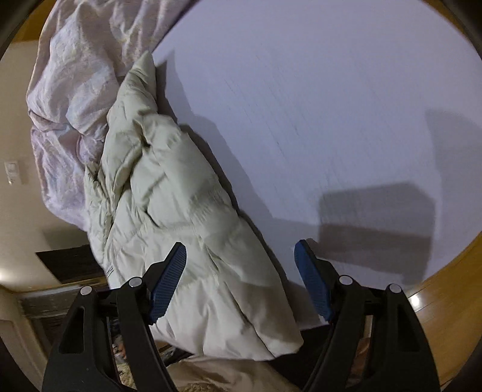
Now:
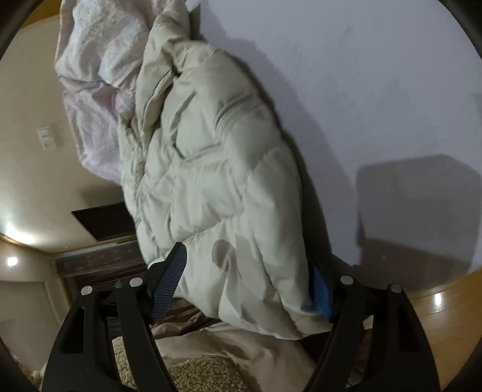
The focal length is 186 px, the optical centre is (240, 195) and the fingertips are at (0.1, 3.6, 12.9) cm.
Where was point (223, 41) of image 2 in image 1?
[187, 115]
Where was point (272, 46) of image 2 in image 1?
[230, 133]
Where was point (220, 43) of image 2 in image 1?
[184, 117]
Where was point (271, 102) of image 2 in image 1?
[228, 186]
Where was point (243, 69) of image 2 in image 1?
[205, 155]
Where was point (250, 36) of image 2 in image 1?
[212, 117]
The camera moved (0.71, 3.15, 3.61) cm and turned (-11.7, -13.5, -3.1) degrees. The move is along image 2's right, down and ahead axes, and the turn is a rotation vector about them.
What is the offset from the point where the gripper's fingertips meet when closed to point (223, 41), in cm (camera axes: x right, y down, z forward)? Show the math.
Same point in image 1: (187, 115)
Lens distortion: too large to triangulate
Depth ≈ 15.9 cm
Right of the camera ≈ -1.9 cm
Down from the camera ≈ -17.8 cm
From the fingertips = (right, down, depth) − fingertips = (-1.9, -17.8, 15.9) − (0.1, 3.6, 12.9) = (-2.0, -21.4, 3.0) cm
Between the fingers? no
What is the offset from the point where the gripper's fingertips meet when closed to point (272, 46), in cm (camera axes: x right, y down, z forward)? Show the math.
Same point in image 1: (230, 133)
Lens distortion: too large to triangulate
Depth ≈ 11.9 cm
Right of the camera ≈ 2.7 cm
Down from the camera ≈ -12.6 cm
From the fingertips = (right, down, depth) − fingertips = (2.7, -12.6, 11.9) − (0.1, 3.6, 12.9) = (2.6, -16.2, -1.0) cm
Between the fingers? no
